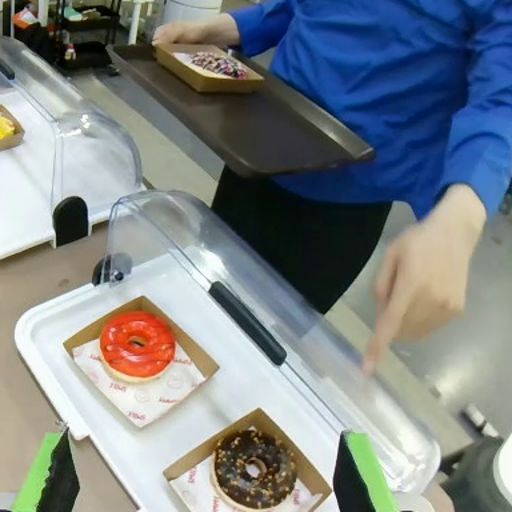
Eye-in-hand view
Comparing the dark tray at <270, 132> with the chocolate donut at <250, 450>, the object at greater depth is the dark tray.
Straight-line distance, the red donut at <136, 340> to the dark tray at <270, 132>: 0.32 m.
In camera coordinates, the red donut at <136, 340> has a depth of 0.57 m.
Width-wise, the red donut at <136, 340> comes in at 0.09 m.
